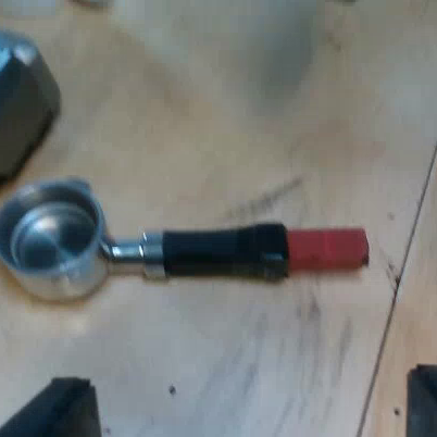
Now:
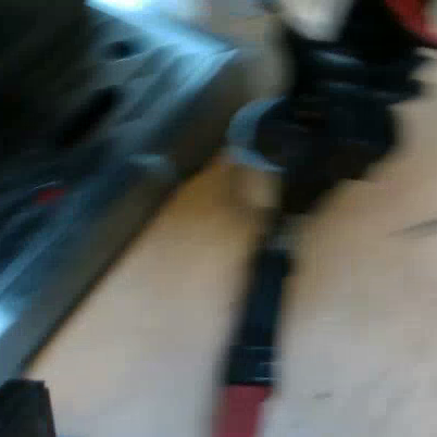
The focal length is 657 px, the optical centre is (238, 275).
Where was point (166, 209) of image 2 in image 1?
out of view
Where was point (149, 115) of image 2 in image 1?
out of view
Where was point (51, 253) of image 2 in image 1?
out of view
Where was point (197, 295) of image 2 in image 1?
[23, 313]
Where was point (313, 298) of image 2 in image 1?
[148, 298]
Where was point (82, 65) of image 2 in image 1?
out of view
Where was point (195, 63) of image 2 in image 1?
out of view
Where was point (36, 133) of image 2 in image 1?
out of view
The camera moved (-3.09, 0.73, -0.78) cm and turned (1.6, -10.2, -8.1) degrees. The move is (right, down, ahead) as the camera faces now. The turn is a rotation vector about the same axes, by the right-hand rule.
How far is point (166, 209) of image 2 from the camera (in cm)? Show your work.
In image 1: out of view, so can't triangulate
Depth by eye ≈ 42.1 cm
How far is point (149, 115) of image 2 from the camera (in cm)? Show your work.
In image 1: out of view, so can't triangulate
Depth by eye ≈ 38.6 cm
